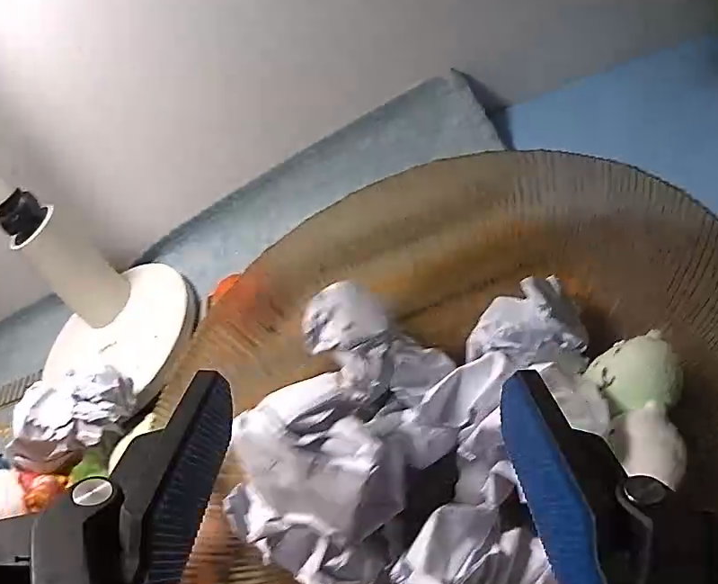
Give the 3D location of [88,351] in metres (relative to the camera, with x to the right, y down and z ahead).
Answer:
(-0.219, 0.052, 0.411)

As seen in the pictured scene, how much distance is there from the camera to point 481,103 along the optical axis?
1.357 feet

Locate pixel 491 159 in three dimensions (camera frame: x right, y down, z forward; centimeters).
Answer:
(6.7, -6.6, 26.8)

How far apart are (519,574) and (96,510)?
161 millimetres

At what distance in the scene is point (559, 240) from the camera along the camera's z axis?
0.262 meters

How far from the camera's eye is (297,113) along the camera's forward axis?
15.98 inches

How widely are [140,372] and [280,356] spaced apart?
136 millimetres

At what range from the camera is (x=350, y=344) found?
0.780 feet

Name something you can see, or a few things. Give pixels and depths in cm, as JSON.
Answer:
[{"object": "round tray", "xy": [716, 284], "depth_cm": 18.4}, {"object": "paper balls", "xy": [384, 466], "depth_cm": 19.9}]

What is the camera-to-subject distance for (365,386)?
0.711 feet

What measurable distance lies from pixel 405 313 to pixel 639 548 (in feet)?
0.829

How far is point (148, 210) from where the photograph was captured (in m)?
0.450

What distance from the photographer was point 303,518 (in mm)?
202

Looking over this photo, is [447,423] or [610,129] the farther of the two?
[610,129]

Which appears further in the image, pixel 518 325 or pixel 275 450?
pixel 518 325

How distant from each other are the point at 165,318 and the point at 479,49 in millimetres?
310

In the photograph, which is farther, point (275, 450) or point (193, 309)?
point (193, 309)

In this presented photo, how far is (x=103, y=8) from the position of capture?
1.061ft
